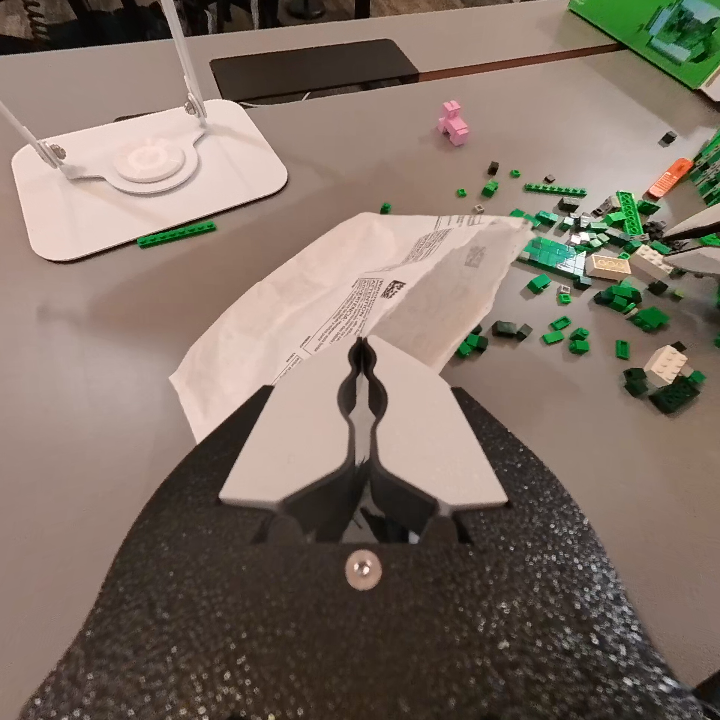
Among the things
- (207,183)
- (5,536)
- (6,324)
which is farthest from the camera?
(207,183)

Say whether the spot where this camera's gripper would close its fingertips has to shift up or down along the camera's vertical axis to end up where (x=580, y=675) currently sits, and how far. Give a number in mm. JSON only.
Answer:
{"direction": "down", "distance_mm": 50}

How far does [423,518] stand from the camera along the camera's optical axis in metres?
0.068

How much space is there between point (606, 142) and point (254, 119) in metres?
0.415

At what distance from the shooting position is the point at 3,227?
25.9 cm

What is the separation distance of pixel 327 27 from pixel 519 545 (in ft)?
2.103

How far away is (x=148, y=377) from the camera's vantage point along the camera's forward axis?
8.44 inches

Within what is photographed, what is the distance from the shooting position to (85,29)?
48.64 inches

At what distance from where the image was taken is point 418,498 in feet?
0.215

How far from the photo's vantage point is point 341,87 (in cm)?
38.1

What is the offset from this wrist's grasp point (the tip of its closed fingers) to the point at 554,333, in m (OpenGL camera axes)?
(0.157, 0.013, -0.101)

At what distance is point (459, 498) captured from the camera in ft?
0.212

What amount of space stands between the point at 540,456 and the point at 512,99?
1.455 feet

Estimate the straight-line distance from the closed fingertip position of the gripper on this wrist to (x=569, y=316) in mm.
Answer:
212

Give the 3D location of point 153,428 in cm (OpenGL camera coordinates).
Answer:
(-13.7, -4.6, -20.1)

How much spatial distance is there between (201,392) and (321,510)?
0.166 meters

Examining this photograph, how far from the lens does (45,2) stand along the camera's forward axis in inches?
72.46

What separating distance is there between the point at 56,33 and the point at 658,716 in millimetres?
2280

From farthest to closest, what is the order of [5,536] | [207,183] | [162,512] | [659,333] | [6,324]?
[207,183]
[659,333]
[6,324]
[5,536]
[162,512]

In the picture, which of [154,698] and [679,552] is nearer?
[154,698]

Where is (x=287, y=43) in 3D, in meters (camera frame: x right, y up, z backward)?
(-0.098, 0.431, -0.411)

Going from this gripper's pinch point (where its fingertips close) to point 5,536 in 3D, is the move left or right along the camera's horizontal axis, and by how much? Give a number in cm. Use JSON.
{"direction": "left", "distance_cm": 20.2}

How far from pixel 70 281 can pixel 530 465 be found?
33.3cm

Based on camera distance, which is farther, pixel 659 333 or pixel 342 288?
pixel 659 333

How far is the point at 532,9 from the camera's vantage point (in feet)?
1.630

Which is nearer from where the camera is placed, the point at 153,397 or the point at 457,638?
the point at 457,638

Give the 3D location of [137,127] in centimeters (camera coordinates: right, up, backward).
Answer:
(-23.3, 24.3, -31.5)
